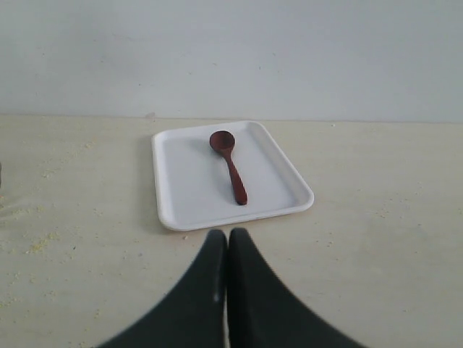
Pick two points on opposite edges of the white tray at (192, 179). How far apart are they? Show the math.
Physical size ≈ 19.7 cm
Opposite edges: (155, 183), (291, 164)
Apparent size = √((291 − 155)² + (183 − 164)²) = 137 px
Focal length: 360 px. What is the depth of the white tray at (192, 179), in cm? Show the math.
Distance = focal length × physical size ÷ apparent size = 360 × 19.7 ÷ 137 = 51.8 cm
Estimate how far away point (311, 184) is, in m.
0.493
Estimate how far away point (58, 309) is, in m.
0.331
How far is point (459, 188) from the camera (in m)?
0.479
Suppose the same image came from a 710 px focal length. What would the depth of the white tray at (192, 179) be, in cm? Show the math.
Distance = focal length × physical size ÷ apparent size = 710 × 19.7 ÷ 137 = 102.1 cm
